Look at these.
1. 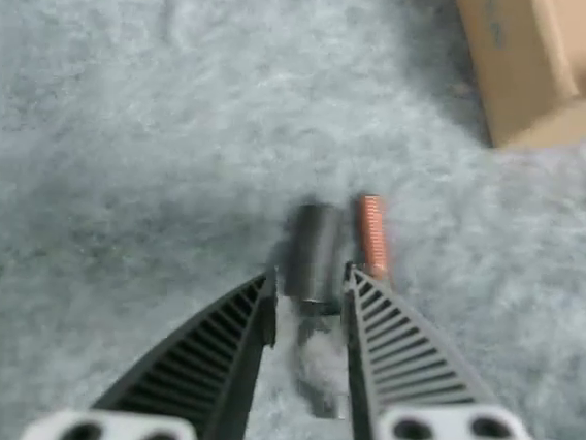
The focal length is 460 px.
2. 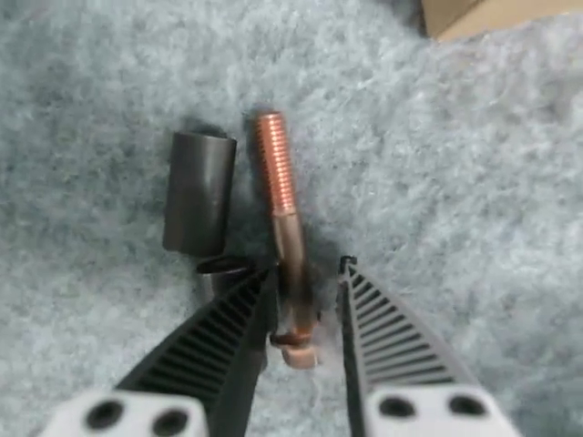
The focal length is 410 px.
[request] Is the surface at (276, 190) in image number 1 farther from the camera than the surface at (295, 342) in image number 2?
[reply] yes
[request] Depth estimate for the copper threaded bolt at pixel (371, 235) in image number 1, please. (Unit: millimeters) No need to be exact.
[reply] roughly 172 mm
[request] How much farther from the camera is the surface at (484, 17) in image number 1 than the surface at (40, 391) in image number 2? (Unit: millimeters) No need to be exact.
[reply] 27 mm
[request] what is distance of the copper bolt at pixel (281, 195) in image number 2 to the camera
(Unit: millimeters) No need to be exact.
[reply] roughly 119 mm
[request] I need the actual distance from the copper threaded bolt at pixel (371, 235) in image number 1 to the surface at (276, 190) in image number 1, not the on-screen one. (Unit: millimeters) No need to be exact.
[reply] roughly 42 mm
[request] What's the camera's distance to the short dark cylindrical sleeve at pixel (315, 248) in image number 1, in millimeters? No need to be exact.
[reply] roughly 166 mm
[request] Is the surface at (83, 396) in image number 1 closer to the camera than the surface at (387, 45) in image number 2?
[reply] no
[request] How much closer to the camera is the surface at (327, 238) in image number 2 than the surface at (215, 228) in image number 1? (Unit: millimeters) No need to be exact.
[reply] 56 mm
